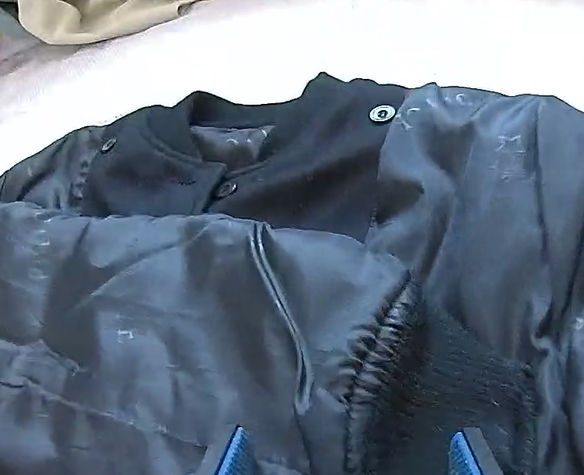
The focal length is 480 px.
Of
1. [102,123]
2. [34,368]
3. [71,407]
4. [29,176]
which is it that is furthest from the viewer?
[102,123]

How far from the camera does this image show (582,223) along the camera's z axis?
17.4cm

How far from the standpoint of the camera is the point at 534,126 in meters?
0.207

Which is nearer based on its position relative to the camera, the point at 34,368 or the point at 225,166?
the point at 34,368

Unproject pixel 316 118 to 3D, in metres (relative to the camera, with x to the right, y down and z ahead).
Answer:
(0.014, -0.074, 0.295)

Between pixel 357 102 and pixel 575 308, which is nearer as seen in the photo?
pixel 575 308

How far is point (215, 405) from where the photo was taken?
15.6cm

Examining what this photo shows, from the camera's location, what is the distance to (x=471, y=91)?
0.834ft

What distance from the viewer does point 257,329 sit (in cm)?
16.7

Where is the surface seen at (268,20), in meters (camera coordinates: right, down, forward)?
(-0.031, -0.247, 0.509)

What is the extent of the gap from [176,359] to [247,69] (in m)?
0.324

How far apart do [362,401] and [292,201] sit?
0.440 ft

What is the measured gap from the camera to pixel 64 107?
20.29 inches

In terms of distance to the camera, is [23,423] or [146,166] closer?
[23,423]

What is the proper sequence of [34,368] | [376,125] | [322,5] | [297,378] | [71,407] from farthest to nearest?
[322,5]
[376,125]
[34,368]
[71,407]
[297,378]

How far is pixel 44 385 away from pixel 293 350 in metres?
0.117

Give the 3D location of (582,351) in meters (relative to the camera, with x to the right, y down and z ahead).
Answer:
(0.095, 0.035, 0.135)

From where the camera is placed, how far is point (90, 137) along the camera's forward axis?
34.9 centimetres

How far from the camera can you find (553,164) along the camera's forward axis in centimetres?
19.1

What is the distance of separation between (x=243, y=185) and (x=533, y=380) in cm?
19.4

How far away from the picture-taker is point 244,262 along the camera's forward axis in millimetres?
188

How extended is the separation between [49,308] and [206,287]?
9.9 cm

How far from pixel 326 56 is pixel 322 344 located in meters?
0.323
